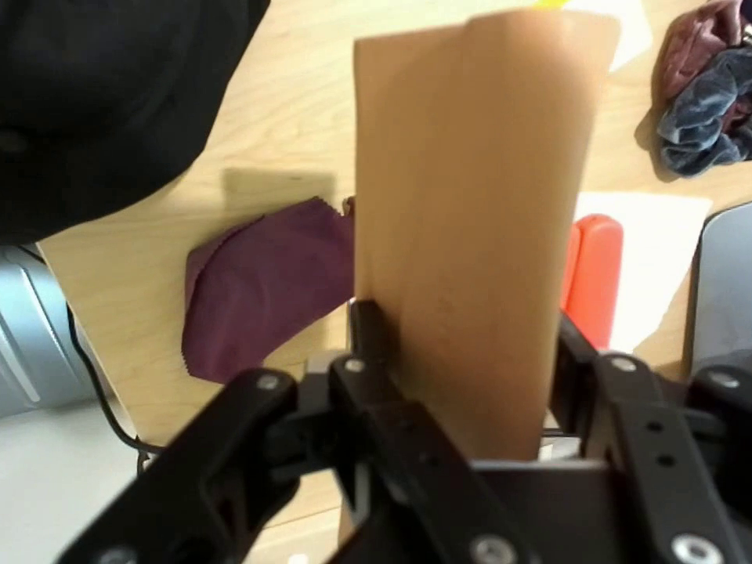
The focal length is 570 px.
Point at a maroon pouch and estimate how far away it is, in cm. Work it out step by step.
Location: (272, 272)
Edges: (236, 227), (290, 337)
Apparent size = √((290 - 236)² + (337 - 227)²) = 123 px
True size ≈ 7.8 cm
Distance from the camera = focal length × true size / apparent size = 570 × 7.8 / 123 = 36.1 cm
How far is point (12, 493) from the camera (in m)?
0.984
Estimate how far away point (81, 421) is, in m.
1.092
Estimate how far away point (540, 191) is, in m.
0.110
